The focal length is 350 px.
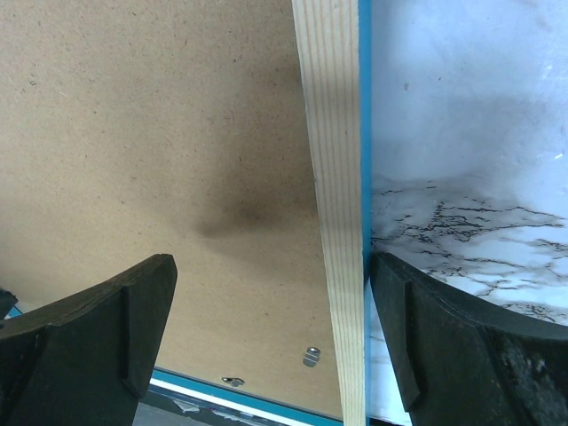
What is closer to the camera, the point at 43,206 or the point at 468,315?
the point at 468,315

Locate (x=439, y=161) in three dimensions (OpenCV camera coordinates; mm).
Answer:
(50, -17, 114)

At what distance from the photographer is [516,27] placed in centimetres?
8.5

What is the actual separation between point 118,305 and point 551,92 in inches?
5.20

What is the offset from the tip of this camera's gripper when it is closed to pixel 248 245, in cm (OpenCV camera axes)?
(-1.2, -0.5, 1.7)

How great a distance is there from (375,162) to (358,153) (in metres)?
0.02

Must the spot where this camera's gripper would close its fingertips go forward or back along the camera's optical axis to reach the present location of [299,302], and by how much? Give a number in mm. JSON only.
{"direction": "forward", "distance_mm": 34}

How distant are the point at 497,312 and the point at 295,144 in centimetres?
7.9

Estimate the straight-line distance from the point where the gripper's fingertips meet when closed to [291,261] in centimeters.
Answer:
1.7

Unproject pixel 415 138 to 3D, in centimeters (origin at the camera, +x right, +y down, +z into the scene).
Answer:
(4.1, -2.4, 11.1)

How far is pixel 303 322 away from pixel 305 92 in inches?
5.37

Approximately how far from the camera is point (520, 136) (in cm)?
10.1

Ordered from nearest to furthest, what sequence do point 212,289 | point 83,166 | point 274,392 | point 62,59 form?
point 62,59 → point 83,166 → point 212,289 → point 274,392

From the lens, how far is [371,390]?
22.7 centimetres

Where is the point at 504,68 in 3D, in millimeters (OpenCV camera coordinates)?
(58, -39, 91)

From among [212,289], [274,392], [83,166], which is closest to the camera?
[83,166]

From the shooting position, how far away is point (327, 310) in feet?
0.59

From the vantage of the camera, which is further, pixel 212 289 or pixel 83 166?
pixel 212 289

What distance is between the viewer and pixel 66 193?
188 millimetres

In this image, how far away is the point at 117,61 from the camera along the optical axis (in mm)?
125

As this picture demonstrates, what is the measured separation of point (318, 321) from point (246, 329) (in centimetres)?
5.5

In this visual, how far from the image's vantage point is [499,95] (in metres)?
0.10

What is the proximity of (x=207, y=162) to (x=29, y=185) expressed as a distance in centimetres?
12.4

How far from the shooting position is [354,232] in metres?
0.12

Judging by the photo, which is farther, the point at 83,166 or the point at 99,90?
the point at 83,166

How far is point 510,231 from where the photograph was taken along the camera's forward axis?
12.2cm

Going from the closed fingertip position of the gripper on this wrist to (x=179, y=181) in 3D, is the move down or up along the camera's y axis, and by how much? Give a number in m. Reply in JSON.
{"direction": "up", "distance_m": 0.034}
